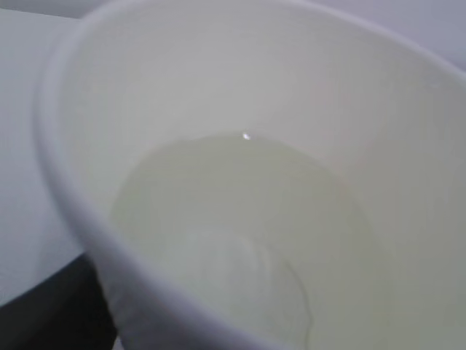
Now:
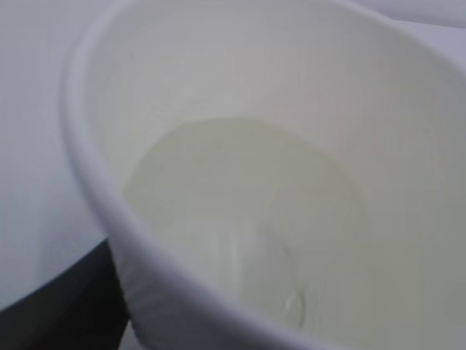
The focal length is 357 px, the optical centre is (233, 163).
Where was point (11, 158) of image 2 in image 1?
[19, 249]
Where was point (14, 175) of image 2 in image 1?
[21, 272]
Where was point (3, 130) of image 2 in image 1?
[14, 212]
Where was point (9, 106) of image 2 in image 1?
[25, 181]
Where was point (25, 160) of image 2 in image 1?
[35, 251]
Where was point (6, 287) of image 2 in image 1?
out of view
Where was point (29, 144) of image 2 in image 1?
[42, 230]
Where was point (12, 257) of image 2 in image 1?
out of view
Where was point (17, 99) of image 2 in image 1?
[34, 172]
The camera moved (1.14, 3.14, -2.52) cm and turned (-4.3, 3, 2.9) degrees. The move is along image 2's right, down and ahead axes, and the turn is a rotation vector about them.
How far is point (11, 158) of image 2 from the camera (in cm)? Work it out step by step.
In image 1: (19, 249)
Lens distortion: small
Corrected for the turn = (19, 249) rotated by (4.3, -3, -2.9) degrees = (1, 235)
Shift in y = 235 - 158 = 77 px
Pixels from centre = 235 - 163 = 72 px
Depth = (focal length * move down - pixels from centre * move ahead) / shift = (357 * 3.14 - 72 * (-2.52)) / 77 = (1120.98 - (-181.44)) / 77 = 1302.42 / 77 = 16.9 cm
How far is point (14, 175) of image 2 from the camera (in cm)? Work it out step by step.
In image 1: (21, 272)
Lens distortion: small
Corrected for the turn = (21, 272) rotated by (4.3, -3, -2.9) degrees = (5, 257)
Shift in y = 257 - 175 = 82 px
Pixels from centre = 257 - 163 = 94 px
Depth = (focal length * move down - pixels from centre * move ahead) / shift = (357 * 3.14 - 94 * (-2.52)) / 82 = (1120.98 - (-236.88)) / 82 = 1357.86 / 82 = 16.6 cm
